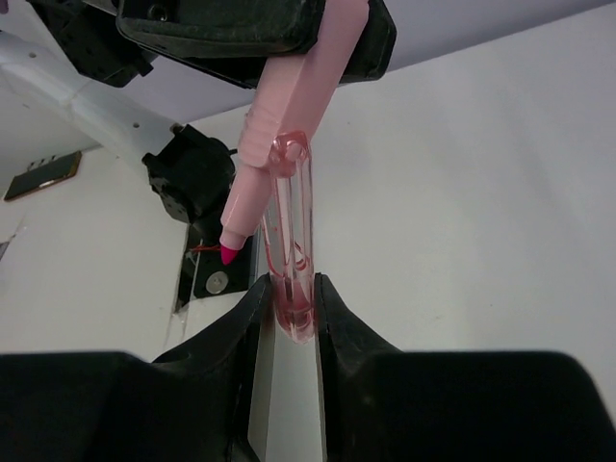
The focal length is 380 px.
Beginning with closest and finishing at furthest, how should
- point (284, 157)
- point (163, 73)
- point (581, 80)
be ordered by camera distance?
1. point (284, 157)
2. point (581, 80)
3. point (163, 73)

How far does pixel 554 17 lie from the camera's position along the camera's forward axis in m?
0.56

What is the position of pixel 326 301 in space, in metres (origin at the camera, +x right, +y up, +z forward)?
(0.005, -0.020, 0.110)

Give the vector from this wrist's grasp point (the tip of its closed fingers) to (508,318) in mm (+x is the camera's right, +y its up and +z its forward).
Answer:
(180, -55, 182)

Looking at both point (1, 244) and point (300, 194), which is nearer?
point (300, 194)

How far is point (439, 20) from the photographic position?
571 millimetres

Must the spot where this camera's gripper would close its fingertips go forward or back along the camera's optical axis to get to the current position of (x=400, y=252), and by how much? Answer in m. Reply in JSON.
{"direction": "forward", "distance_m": 0.257}

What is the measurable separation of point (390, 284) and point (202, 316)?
21.6 cm

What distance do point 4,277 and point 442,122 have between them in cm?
72.8

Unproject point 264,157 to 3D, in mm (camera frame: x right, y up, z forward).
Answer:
(-11, 18, 92)

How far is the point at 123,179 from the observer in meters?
0.68

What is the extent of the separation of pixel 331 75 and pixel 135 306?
0.47 metres

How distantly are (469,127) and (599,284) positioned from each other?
0.24 meters

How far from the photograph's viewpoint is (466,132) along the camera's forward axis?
1.557 ft

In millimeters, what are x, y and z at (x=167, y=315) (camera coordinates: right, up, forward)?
(-172, -98, 459)

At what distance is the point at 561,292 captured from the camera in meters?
0.33

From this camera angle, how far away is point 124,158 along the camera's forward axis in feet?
1.31

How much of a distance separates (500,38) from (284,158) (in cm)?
65.4

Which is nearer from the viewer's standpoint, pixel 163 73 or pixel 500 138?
pixel 500 138

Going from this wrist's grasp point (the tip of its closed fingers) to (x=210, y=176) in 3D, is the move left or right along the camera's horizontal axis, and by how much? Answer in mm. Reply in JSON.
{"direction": "left", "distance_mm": 101}

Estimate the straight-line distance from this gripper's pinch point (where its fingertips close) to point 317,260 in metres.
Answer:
0.29

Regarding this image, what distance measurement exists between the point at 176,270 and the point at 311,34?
45.7cm

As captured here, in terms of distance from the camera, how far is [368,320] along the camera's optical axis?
1.224 ft

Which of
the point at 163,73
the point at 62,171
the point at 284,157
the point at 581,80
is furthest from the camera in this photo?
the point at 62,171

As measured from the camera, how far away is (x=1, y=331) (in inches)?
21.49

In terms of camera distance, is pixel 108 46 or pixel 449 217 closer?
pixel 108 46

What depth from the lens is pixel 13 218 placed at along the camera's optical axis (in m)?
0.73
